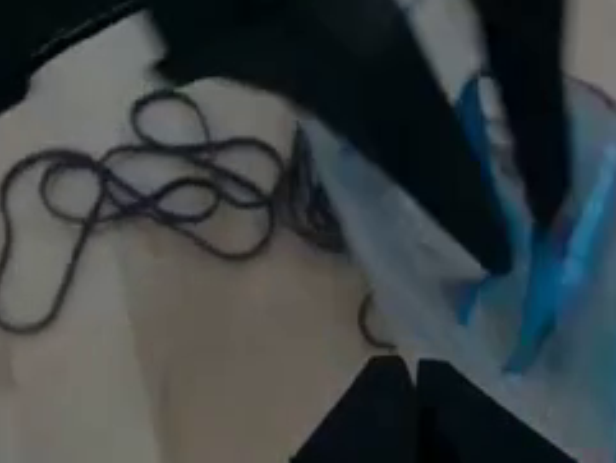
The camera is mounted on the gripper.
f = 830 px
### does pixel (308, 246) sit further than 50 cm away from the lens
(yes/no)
No

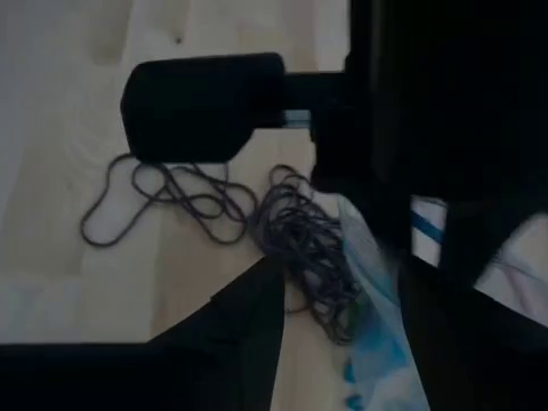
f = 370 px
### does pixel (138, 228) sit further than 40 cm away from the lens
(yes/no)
No

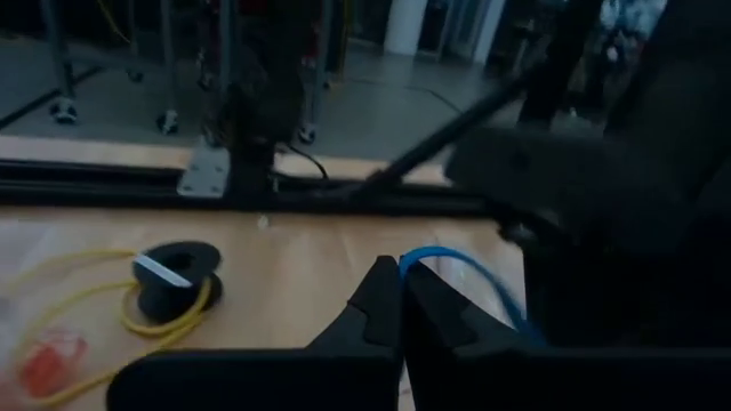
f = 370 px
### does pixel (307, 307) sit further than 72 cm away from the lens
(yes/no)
No

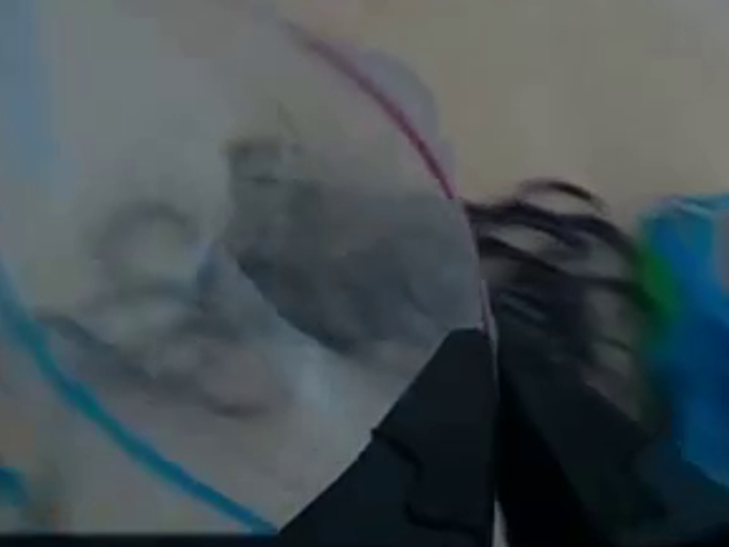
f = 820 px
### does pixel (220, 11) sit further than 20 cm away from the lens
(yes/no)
Yes

